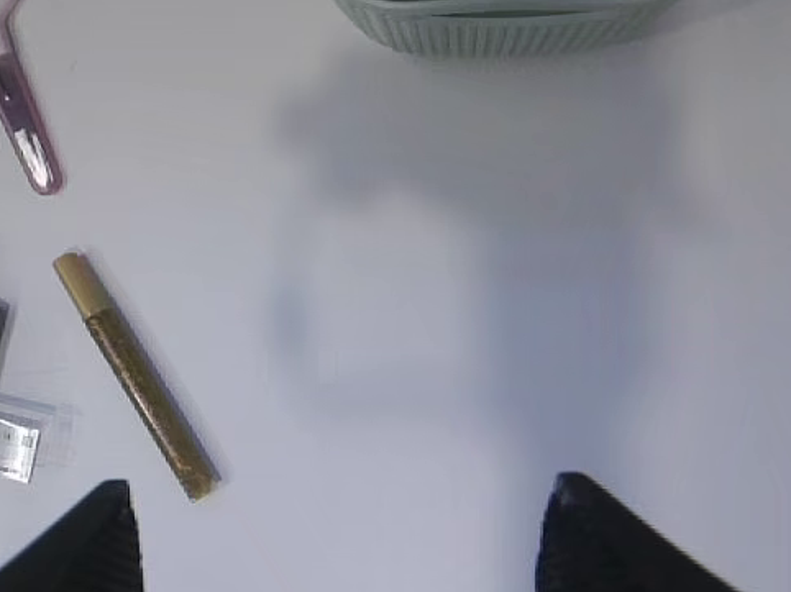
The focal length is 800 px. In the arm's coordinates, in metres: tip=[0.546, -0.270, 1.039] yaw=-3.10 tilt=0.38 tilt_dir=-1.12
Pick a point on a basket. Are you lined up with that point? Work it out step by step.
Basket: at (504, 17)
Going straight down, the gripper lands at: (409, 343)
Error right in the picture ≈ 0.036 m
Error up in the picture ≈ 0.122 m
Picture right, in the arm's axes = (cos(yaw), sin(yaw)) = (cos(-3.10), sin(-3.10)) = (-0.999, -0.042)
Picture up, in the arm's axes = (-sin(yaw), cos(yaw)) = (0.042, -0.999)
Move = error right * picture right + error up * picture up = 0.036 * (-0.999, -0.042) + 0.122 * (0.042, -0.999) = (-0.031, -0.123) m
Goal = tip + move = (0.546, -0.270) + (-0.031, -0.123) = (0.515, -0.393) m
Distance to move = sqrt((-0.031)^2 + (-0.123)^2) = 0.127 m
Lined up (within 0.02 m)? 0.127 >= 0.02, so no
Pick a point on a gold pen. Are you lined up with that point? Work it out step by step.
Gold pen: at (137, 376)
Going straight down, the gripper lands at: (409, 343)
Error right in the picture ≈ -0.125 m
Error up in the picture ≈ -0.016 m
Picture right, in the arm's axes = (cos(yaw), sin(yaw)) = (cos(-3.10), sin(-3.10)) = (-0.999, -0.042)
Picture up, in the arm's axes = (-sin(yaw), cos(yaw)) = (0.042, -0.999)
Move = error right * picture right + error up * picture up = -0.125 * (-0.999, -0.042) + (-0.016) * (0.042, -0.999) = (0.124, 0.021) m
Goal = tip + move = (0.546, -0.270) + (0.124, 0.021) = (0.670, -0.249) m
Distance to move = sqrt(0.124^2 + 0.021^2) = 0.126 m
Lined up (within 0.02 m)? 0.126 >= 0.02, so no
